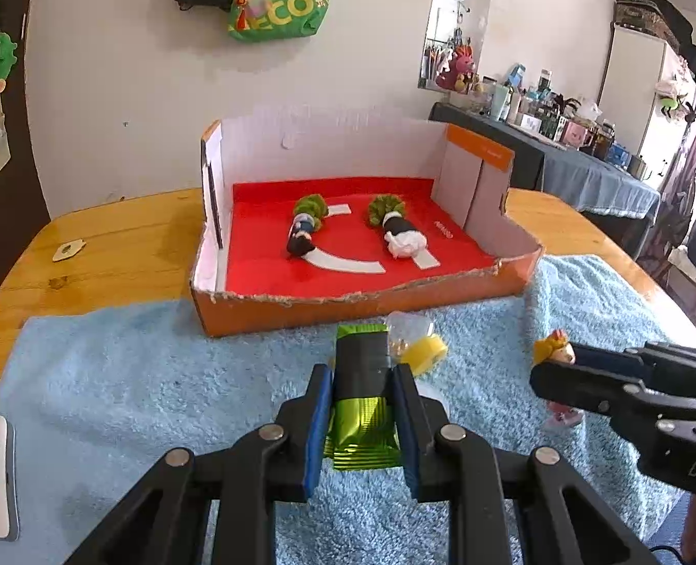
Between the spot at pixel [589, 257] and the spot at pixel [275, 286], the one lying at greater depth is the spot at pixel [589, 257].
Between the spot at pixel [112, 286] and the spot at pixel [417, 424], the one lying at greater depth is the spot at pixel [112, 286].
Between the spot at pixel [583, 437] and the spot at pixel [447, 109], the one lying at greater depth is the spot at pixel [447, 109].
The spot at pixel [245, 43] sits 87 cm from the camera.
